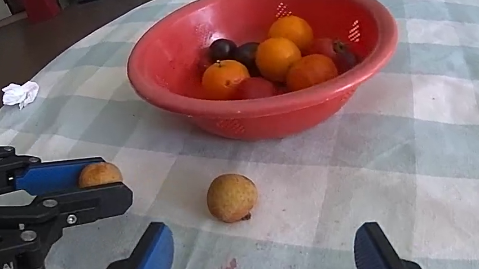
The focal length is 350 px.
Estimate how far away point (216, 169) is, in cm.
22.8
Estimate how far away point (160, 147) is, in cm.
25.3
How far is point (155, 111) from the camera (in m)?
0.285
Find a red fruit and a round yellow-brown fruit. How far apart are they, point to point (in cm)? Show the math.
Red fruit: pixel (255, 87), depth ≈ 24.1 cm
Round yellow-brown fruit: pixel (230, 194), depth ≈ 18.4 cm
Offset across the image ≈ 6.7 cm
Depth offset = 24.1 - 18.4 = 5.7 cm
Straight-line distance = sqrt(offset across the image^2 + depth offset^2) = sqrt(6.7^2 + 5.7^2) = 8.8 cm
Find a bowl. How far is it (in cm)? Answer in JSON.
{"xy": [164, 62], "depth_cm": 26.8}
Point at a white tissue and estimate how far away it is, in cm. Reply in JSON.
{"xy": [20, 95], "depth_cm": 33.3}
